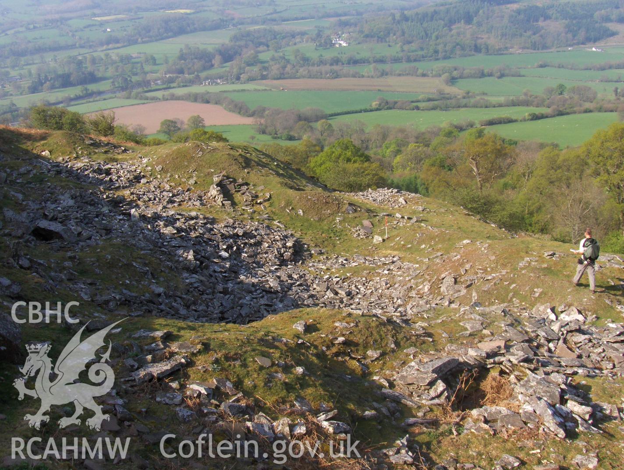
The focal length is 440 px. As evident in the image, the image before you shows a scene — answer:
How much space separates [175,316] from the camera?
15.9m

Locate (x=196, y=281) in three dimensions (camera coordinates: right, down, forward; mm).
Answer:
(-4926, 1972, 18562)

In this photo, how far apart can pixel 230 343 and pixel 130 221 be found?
45.9ft

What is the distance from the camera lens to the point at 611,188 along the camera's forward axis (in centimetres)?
4038

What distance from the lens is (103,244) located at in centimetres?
1827

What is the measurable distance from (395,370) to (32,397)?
8.75 metres

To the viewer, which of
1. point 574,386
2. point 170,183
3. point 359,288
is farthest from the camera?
point 170,183

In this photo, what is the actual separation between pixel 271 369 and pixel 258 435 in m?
1.98

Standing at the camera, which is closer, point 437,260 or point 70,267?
point 70,267

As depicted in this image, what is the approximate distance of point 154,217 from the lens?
78.1 feet

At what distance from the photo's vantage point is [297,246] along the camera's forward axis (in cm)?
2516

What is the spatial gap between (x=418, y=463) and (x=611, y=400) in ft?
18.9

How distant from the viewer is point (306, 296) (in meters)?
19.8

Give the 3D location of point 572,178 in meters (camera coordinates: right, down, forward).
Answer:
(27.79, -6.02, 46.50)

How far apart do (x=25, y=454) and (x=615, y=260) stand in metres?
20.1

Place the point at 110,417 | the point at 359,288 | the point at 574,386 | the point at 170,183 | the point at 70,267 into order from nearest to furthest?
the point at 110,417
the point at 574,386
the point at 70,267
the point at 359,288
the point at 170,183

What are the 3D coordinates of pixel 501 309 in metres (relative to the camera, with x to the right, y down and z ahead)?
(6.77, 2.67, 15.58)

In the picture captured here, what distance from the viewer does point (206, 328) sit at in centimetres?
1288

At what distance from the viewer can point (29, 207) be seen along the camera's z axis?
23.0 m

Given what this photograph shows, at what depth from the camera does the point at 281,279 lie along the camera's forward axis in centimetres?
2130

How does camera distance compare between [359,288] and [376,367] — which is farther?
[359,288]

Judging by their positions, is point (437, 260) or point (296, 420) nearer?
point (296, 420)

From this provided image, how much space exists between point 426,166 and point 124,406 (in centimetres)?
5660
